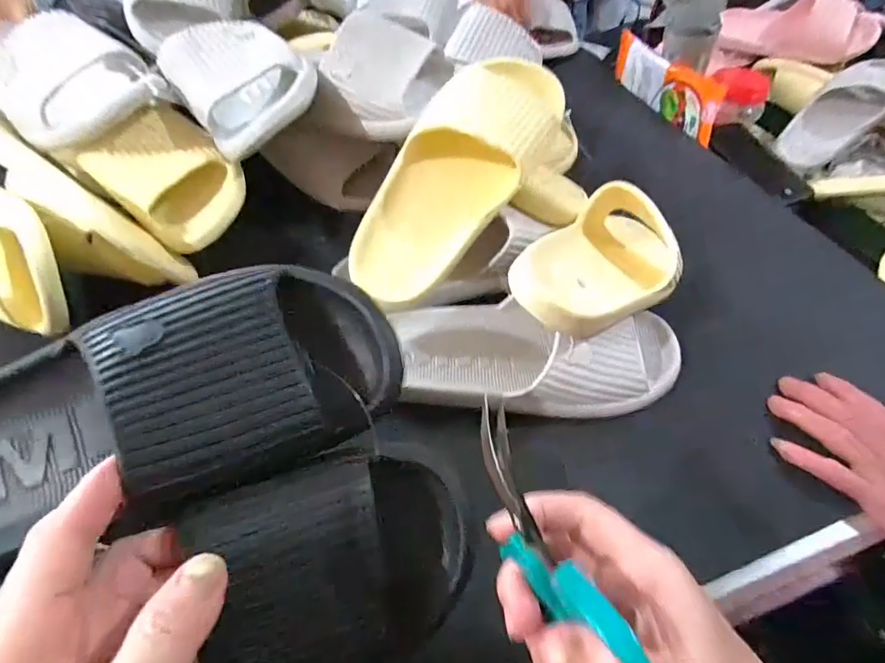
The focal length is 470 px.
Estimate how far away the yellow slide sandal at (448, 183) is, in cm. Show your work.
Opposite edges: (349, 275), (560, 83)
True size ~ 23.7 cm
Apparent size = sqrt((560 - 349)**2 + (275 - 83)**2) = 285 px
Distance from the camera = focal length * true size / apparent size = 470 * 23.7 / 285 = 39.1 cm
